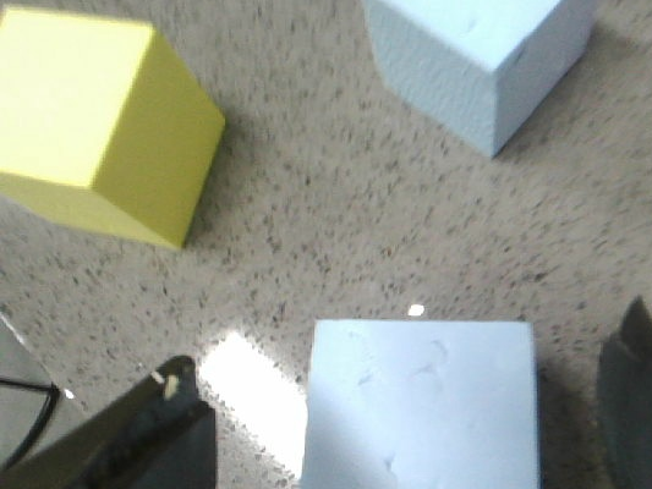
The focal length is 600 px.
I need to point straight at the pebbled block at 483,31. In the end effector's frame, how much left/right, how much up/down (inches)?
It's 1.0 inches to the right and 2.5 inches up in the gripper's frame.

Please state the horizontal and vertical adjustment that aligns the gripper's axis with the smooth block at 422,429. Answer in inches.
The in-plane displacement from the gripper axis to the smooth block at 422,429 amounts to 0.2 inches to the right and 1.1 inches down.

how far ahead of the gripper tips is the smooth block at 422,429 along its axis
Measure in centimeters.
2.5 centimeters ahead.

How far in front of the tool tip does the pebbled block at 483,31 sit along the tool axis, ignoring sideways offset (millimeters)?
I'd say 100 millimeters.

